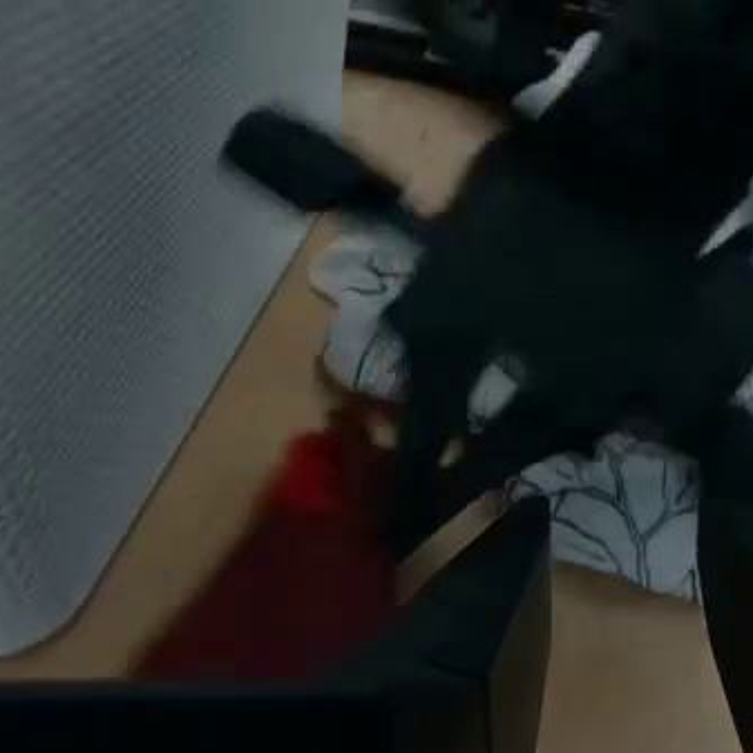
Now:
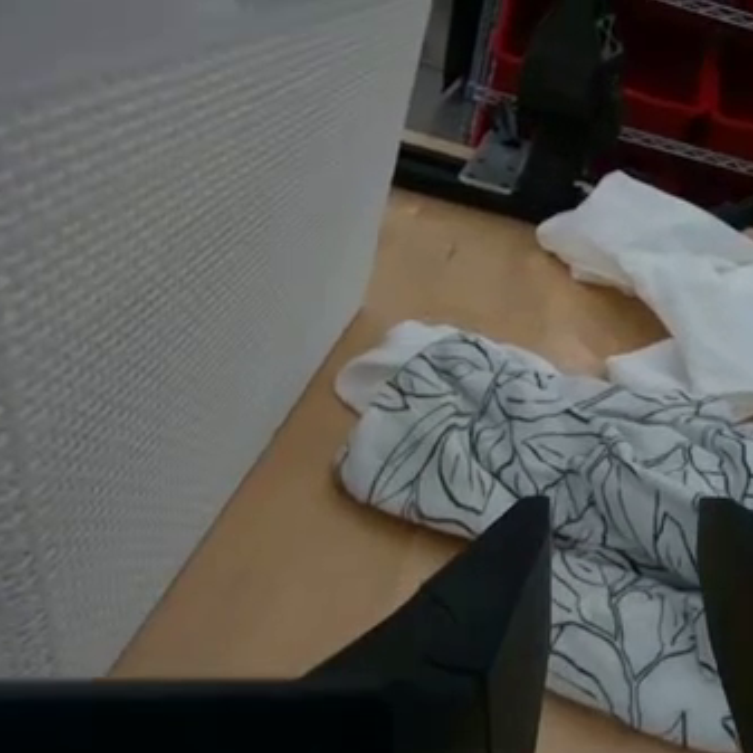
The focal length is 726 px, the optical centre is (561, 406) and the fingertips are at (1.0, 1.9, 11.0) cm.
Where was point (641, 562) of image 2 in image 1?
[640, 428]
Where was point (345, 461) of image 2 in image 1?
[326, 350]
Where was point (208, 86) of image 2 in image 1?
out of view
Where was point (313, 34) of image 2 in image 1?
out of view
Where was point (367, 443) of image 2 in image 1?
[347, 329]
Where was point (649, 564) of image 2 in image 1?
[649, 429]
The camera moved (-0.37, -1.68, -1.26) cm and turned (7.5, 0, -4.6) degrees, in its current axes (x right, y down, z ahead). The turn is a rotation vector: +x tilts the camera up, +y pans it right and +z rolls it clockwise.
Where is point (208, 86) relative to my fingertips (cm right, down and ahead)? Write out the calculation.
Match in image 1: out of view, so can't triangulate
Estimated depth ≈ 17.2 cm
Right of the camera ≈ -8.5 cm
Down from the camera ≈ -7.7 cm
From the fingertips = (right, down, depth) - fingertips = (-8.5, -7.7, 17.2) - (1.0, 1.9, 11.0) = (-9.5, -9.6, 6.2) cm
If I closed now, would that point be between the fingertips? no
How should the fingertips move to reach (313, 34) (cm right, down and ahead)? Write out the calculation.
Match in image 1: out of view, so can't triangulate
Estimated depth ≈ 22.5 cm
Right of the camera = (x - centre x) * depth / focal length = (313 - 561) * 22.5 / 726 = -7.7 cm
Down from the camera = (y - centre y) * depth / focal length = (34 - 406) * 22.5 / 726 = -11.5 cm
From the fingertips = (right, down, depth) - fingertips = (-7.7, -11.5, 22.5) - (1.0, 1.9, 11.0) = (-8.7, -13.4, 11.5) cm
If I closed now, would that point be between the fingertips? no
